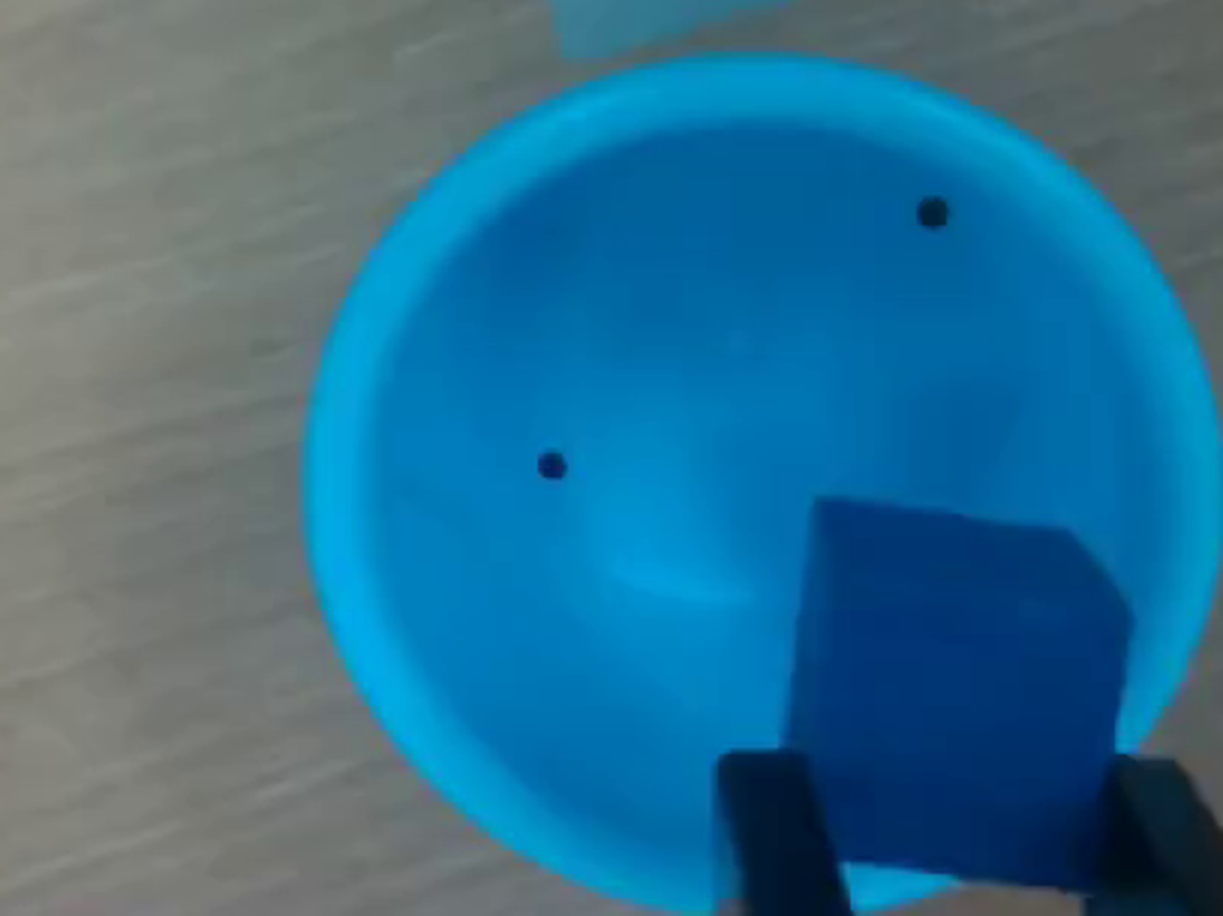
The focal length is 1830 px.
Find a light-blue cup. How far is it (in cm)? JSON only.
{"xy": [617, 376], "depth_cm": 27.1}
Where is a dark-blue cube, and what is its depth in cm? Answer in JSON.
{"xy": [954, 698], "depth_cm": 15.6}
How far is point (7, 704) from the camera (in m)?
0.294
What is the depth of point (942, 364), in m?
0.263
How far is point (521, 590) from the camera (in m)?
0.253
